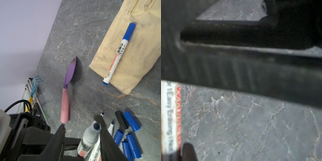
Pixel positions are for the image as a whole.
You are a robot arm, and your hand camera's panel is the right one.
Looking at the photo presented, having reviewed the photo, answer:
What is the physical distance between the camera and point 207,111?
0.25 m

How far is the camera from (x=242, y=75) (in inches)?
2.32

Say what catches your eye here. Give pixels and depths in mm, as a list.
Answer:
- uncapped pen [163, 110]: 81 mm

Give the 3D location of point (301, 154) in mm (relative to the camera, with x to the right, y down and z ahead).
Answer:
(63, 79, 323)

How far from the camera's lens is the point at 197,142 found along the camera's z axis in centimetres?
22.9

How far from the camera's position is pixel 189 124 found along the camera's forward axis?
8.94 inches

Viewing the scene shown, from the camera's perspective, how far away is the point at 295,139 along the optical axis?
325 mm

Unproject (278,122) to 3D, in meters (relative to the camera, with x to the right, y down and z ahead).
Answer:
(0.039, 0.045, 0.315)

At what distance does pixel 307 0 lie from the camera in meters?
0.10

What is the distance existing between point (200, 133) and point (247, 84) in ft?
0.61

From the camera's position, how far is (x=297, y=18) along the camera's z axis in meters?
0.11

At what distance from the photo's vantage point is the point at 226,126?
25.9 centimetres
